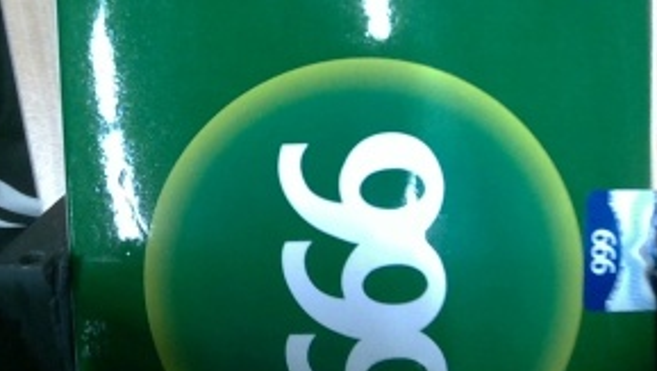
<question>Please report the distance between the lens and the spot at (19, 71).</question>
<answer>about 5.2 in</answer>
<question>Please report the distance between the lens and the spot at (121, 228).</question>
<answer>about 2.5 in</answer>
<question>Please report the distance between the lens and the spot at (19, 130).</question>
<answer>about 9.3 in</answer>
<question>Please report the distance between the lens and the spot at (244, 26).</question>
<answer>about 2.4 in</answer>
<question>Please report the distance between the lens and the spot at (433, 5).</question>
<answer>about 2.4 in</answer>
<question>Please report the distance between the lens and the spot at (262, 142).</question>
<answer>about 2.5 in</answer>
